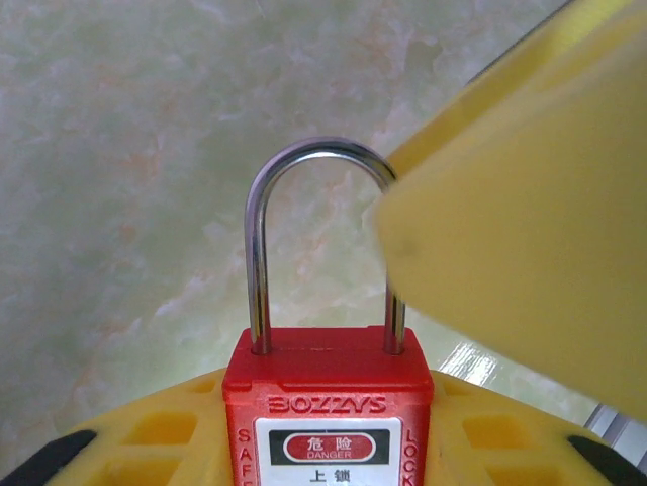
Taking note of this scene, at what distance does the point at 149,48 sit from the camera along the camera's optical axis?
0.30 metres

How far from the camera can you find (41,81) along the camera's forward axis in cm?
28.1

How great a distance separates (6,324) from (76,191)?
3.61 inches

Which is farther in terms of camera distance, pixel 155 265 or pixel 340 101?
pixel 340 101

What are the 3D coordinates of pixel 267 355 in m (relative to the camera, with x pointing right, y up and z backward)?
(-0.011, -0.022, -0.078)

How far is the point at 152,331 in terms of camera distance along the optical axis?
9.84 inches

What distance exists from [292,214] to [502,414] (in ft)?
0.75

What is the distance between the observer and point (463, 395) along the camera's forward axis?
0.07m

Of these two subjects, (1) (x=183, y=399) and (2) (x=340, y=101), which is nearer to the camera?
(1) (x=183, y=399)

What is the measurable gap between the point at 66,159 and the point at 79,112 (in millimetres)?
37

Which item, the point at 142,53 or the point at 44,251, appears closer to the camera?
the point at 44,251

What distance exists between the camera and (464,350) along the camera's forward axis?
277 millimetres

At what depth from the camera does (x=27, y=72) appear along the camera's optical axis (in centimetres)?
28.2

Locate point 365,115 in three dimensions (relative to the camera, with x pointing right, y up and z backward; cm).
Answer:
(3.3, 10.0, -31.4)

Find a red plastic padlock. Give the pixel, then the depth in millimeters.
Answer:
(329, 401), 71 millimeters

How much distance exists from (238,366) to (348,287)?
0.671 ft

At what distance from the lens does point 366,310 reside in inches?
10.79

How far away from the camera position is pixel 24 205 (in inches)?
10.16
